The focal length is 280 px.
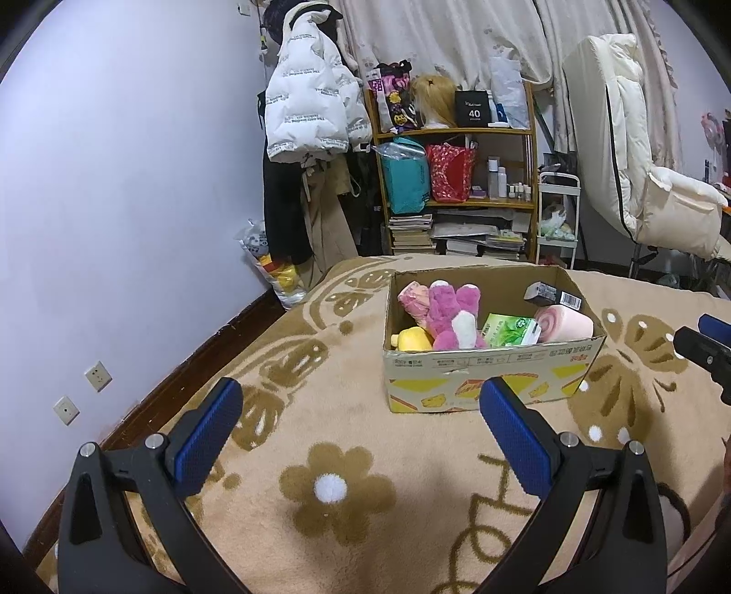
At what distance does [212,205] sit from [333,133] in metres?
0.618

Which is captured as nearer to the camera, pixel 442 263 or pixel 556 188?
pixel 442 263

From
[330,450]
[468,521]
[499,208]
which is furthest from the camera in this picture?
[499,208]

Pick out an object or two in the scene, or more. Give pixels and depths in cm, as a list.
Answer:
- flowered blanket (338, 490): 23.8 cm

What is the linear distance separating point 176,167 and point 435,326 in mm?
1166

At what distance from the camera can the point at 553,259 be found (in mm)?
1165

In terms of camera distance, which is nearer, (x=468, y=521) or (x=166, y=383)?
(x=468, y=521)

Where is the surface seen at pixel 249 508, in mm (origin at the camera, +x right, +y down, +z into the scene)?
(-118, 221, 218)

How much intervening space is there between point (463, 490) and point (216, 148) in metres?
1.400

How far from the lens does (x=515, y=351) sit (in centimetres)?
23.3

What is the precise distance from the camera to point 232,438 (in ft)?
1.034

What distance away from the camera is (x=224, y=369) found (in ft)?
1.474

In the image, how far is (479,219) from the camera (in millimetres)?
1187

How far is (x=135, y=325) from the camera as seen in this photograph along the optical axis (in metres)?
0.819

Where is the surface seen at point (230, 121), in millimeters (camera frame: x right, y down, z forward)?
(-622, -843, 1044)

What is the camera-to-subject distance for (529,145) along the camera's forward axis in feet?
3.149

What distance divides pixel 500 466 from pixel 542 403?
10.4cm

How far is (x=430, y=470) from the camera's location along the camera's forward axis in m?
0.248
